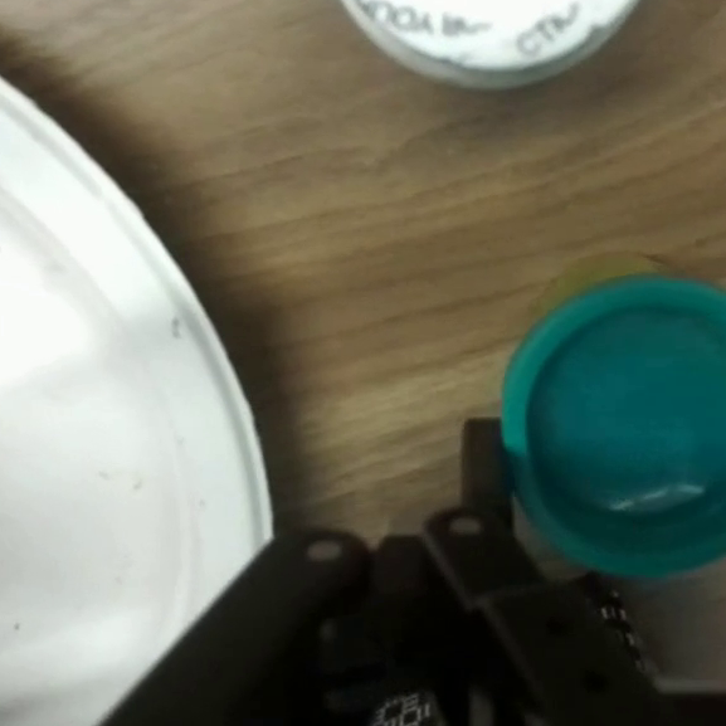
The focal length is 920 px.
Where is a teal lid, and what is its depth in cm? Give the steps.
Pixel: (653, 428)
Opposite edges: (612, 574), (684, 279)
Apparent span = √((684 − 612)² + (574 − 279)²) = 304 px
Physical span ≈ 5.2 cm
Depth = focal length × physical span / apparent span = 920 × 5.2 / 304 = 15.7 cm
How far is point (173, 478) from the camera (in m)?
0.202
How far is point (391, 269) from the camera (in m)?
0.198
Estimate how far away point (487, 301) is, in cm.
20.0
